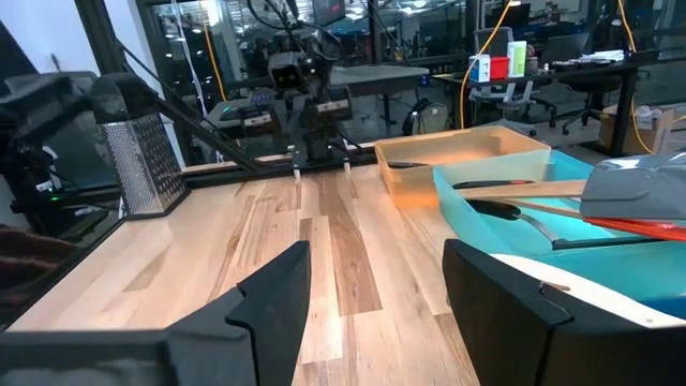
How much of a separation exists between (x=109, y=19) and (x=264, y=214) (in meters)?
0.46

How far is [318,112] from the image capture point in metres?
0.56

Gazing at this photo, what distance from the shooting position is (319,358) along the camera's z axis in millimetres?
295

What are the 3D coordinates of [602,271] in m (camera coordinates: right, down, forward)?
(0.205, 0.063, 0.281)

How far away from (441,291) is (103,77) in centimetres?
59.4

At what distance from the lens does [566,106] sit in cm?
379.0

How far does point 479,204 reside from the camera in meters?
0.45

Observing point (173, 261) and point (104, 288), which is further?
point (173, 261)

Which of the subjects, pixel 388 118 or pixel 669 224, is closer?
pixel 669 224

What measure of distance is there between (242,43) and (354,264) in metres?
3.61

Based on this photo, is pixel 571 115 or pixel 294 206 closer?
pixel 294 206

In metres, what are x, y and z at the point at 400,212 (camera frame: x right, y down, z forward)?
(0.074, 0.028, 0.533)

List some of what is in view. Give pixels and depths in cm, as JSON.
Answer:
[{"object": "metal grater", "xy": [145, 161], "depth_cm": 58.6}]

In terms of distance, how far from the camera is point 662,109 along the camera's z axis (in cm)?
288.2

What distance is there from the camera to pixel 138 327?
1.162 ft

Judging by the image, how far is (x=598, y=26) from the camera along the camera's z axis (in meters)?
3.09

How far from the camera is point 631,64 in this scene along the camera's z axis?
2.55 m

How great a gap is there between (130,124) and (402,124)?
3677mm
